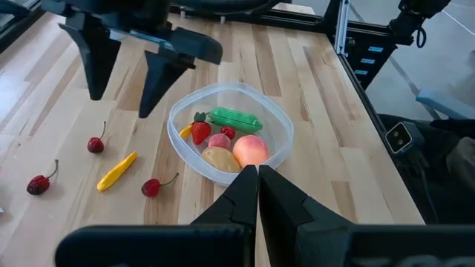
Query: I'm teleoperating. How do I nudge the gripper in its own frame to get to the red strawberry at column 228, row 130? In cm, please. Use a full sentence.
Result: It's 2.9 cm left, 6.7 cm down and 26.2 cm forward in the gripper's frame.
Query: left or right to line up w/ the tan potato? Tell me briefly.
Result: Left, judging by the image.
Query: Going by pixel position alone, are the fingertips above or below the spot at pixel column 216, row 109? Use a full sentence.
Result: The fingertips appear below the spot at pixel column 216, row 109 in the photo.
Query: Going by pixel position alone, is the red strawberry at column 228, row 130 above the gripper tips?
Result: Yes.
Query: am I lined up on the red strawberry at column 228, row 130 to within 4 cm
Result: no
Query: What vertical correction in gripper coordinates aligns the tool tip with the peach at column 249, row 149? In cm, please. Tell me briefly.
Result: It's 7.8 cm down in the gripper's frame.
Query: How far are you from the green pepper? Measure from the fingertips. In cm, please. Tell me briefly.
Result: Roughly 28.3 cm.
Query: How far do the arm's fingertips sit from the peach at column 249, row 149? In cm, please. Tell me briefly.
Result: 22.9 cm, roughly.
